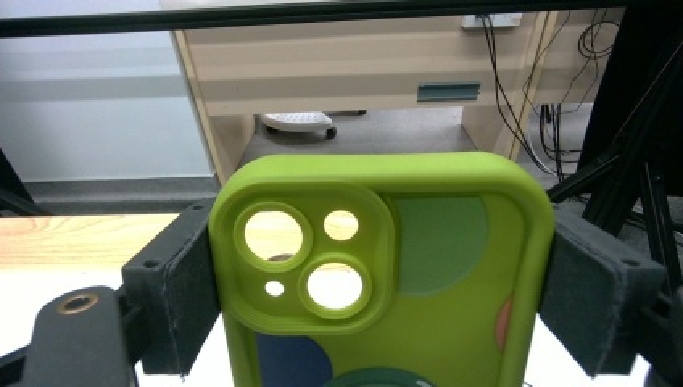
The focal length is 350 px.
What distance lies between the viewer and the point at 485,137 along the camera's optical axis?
1580 mm

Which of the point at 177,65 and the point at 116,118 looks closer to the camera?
the point at 177,65

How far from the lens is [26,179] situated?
1479 mm

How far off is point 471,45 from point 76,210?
164.4 cm

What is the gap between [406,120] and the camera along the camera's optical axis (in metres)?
2.008

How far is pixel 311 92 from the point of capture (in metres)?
1.259

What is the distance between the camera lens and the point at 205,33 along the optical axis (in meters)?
1.143

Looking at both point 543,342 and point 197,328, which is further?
point 543,342

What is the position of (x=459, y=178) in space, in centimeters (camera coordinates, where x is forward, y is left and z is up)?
(7.2, -2.5, 0.3)

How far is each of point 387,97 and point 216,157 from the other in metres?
0.715

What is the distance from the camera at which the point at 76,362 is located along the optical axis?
0.152ft

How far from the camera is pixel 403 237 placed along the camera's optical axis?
0.079 metres

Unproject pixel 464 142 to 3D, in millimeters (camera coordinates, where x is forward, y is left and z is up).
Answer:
(1744, -619, 250)

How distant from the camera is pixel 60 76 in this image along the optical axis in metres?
1.218

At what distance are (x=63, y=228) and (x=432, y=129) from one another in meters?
1.766

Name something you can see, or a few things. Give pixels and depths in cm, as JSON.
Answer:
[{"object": "phone case", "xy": [450, 321], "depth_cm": 8.6}]

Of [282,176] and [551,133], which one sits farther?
[551,133]

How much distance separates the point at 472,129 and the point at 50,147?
1.848 m
